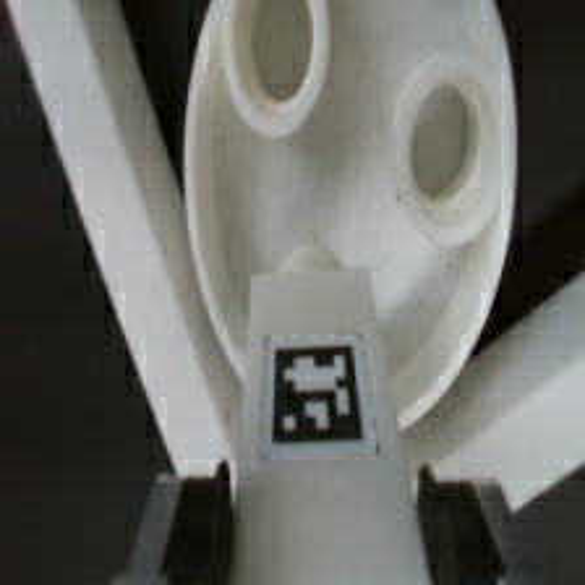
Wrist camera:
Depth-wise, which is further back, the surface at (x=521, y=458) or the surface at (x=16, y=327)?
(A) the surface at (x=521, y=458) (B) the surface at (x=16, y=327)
B
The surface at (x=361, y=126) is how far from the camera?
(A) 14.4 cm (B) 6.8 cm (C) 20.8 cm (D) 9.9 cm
A
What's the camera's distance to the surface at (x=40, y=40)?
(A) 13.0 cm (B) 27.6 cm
A
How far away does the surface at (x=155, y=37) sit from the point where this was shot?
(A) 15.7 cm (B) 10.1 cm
A
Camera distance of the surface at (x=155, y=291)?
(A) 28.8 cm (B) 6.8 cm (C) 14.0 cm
C
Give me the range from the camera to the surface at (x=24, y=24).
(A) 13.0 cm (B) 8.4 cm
A
